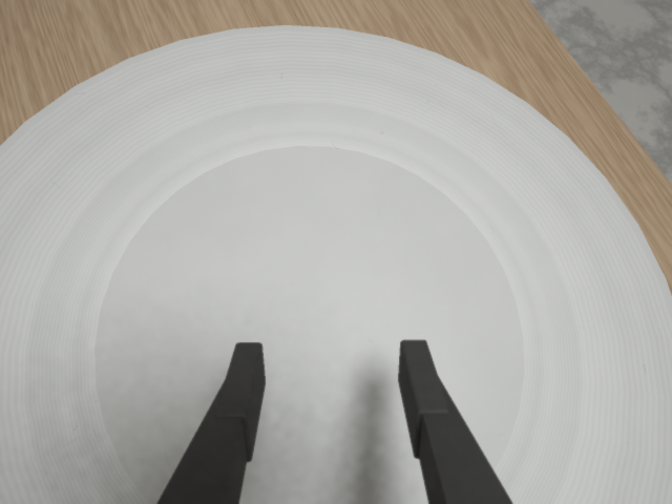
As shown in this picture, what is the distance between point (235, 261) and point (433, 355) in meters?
0.080

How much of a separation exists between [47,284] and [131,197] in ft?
0.136

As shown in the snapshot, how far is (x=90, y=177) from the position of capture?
171 mm

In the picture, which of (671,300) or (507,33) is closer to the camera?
(671,300)

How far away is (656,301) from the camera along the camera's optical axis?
172 millimetres

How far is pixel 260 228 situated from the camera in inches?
7.01

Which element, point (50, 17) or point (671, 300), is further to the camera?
point (50, 17)

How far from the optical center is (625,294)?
174 mm

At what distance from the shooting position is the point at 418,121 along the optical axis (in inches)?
7.81

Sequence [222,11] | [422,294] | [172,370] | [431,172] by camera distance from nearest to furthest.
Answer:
[172,370], [422,294], [431,172], [222,11]

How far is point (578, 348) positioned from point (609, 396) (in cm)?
1.8

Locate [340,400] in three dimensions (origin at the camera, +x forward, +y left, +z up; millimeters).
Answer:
(157, -2, -51)

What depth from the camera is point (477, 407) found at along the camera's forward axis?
0.161 metres

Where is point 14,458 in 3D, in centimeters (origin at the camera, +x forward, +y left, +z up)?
(13.4, 9.4, -6.0)

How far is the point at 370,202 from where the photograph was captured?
0.188 meters

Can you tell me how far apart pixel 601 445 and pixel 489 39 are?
19.3 cm

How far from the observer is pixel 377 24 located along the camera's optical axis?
232 millimetres
